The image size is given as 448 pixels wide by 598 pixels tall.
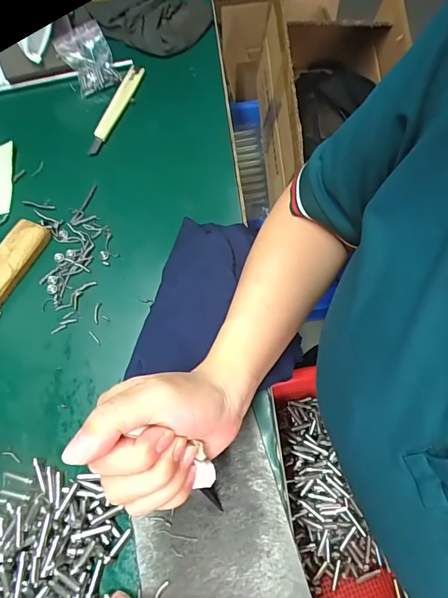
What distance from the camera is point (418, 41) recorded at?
22.3 centimetres

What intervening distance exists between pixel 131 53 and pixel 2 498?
21.06 inches

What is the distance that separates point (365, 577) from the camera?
1.238 ft

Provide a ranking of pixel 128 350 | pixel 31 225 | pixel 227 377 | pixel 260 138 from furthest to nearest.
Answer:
pixel 260 138, pixel 31 225, pixel 128 350, pixel 227 377

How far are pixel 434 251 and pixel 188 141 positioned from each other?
0.364 m

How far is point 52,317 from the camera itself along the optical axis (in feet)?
1.196

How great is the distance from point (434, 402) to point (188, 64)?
0.506 meters

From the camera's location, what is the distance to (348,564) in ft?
1.241

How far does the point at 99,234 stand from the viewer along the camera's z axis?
15.82 inches

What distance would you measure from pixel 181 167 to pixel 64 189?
132 mm

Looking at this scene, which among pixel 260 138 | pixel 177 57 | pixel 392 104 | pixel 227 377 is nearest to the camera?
pixel 392 104

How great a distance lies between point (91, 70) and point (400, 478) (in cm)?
54.6

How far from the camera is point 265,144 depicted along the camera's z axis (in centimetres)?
77.7

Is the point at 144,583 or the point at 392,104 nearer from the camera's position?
the point at 392,104

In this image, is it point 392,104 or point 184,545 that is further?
point 184,545

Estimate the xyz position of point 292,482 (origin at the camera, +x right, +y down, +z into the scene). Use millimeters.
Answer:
(68, 184, 389)

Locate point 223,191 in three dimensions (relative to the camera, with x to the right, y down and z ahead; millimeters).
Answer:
(0, -117, 421)

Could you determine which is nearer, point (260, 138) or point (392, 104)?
point (392, 104)

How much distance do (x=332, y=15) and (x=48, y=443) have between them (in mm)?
1303

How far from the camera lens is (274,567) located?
0.895ft

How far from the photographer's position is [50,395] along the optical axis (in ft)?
1.101

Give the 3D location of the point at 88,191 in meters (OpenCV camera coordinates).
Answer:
(-0.148, -0.117, 0.422)

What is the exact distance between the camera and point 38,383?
0.340 meters
